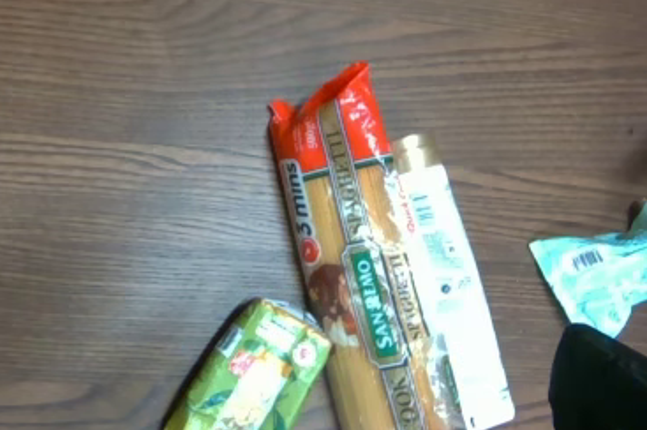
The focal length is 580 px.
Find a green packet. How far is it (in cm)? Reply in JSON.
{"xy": [235, 413], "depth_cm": 35.3}
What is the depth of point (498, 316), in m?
0.43
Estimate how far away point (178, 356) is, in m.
0.39
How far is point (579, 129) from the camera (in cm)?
48.1
